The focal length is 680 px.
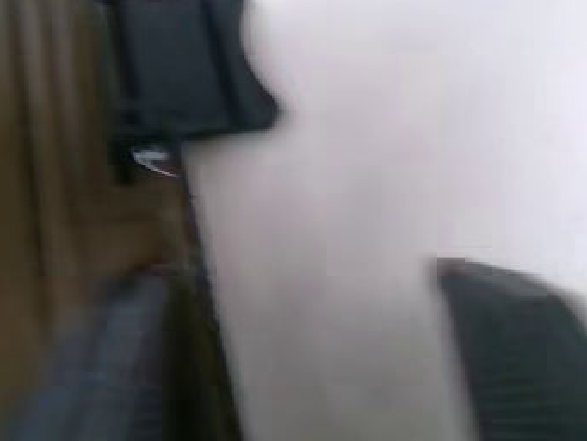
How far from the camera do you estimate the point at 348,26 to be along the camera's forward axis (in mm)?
134

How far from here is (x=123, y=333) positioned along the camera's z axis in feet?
0.239

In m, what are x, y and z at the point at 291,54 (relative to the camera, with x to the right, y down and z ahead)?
(-0.001, -0.031, 0.128)

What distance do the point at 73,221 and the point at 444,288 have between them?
0.059 m

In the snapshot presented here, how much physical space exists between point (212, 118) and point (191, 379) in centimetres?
4.5

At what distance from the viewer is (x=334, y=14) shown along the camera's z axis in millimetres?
136

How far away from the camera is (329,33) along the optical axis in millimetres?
133

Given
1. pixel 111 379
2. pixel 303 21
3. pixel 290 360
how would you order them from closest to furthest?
pixel 111 379, pixel 290 360, pixel 303 21

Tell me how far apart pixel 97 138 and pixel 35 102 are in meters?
0.013

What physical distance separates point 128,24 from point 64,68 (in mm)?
14

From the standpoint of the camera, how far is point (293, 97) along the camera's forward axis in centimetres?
12.4

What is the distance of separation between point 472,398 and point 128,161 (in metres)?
0.066

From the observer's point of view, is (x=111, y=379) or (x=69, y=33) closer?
(x=111, y=379)

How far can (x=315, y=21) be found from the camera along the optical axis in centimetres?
13.4

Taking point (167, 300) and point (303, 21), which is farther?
point (303, 21)

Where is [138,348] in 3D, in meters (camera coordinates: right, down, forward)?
(-0.016, 0.014, 0.070)

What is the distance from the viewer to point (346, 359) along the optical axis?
0.328ft

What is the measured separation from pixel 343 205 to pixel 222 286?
0.082 ft

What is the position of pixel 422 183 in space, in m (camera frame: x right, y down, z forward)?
(0.022, -0.006, 0.119)

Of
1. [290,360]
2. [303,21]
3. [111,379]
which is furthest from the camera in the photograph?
[303,21]

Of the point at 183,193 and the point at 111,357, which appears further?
the point at 183,193

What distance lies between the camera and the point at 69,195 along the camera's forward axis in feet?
0.360

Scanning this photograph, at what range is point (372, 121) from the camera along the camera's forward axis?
0.407 feet
